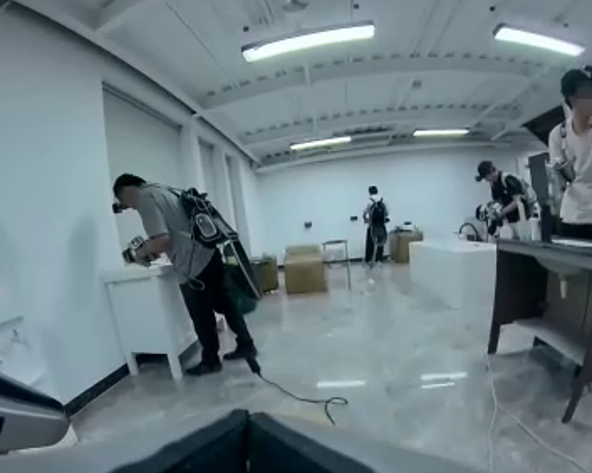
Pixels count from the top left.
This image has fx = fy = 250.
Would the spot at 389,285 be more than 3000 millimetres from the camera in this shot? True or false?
True
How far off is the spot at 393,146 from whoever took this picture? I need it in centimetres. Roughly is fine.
Looks like 525 centimetres.
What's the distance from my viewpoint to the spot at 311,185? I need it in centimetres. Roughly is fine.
About 539 centimetres from the camera.
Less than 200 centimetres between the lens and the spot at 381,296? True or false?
False
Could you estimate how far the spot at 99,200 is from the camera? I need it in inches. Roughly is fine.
The camera is 60 inches from the spot at 99,200.
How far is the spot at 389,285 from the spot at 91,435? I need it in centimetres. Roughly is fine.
Around 371 centimetres, point to point.
